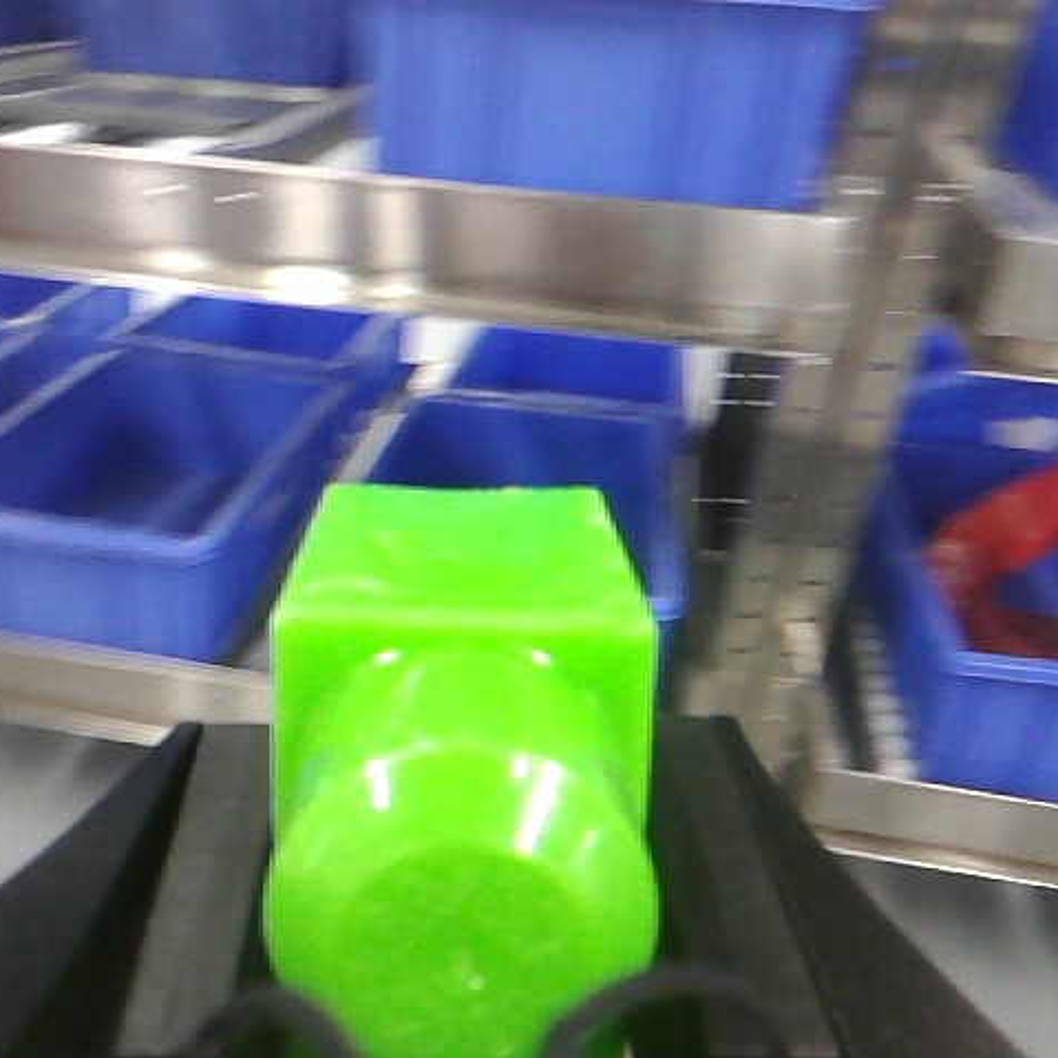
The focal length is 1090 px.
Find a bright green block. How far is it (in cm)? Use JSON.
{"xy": [462, 665], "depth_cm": 9.9}
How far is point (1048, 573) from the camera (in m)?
1.349
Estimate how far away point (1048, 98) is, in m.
0.914
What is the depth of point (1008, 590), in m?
1.333
